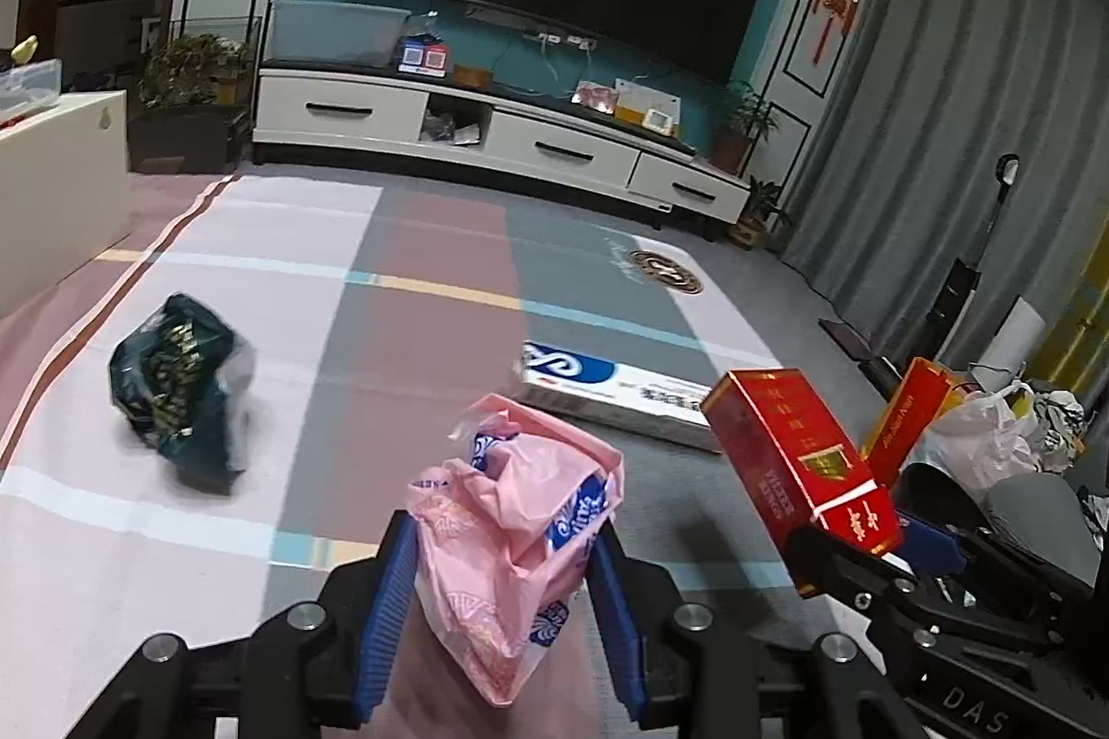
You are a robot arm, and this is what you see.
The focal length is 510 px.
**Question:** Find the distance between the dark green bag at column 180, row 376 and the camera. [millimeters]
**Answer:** 166 millimeters

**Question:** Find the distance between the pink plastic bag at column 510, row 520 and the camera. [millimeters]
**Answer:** 109 millimeters

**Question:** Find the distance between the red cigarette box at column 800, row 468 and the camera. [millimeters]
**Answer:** 147 millimeters

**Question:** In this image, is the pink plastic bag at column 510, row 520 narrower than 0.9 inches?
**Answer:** no

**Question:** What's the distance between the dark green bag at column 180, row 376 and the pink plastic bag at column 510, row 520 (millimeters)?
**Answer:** 141 millimeters

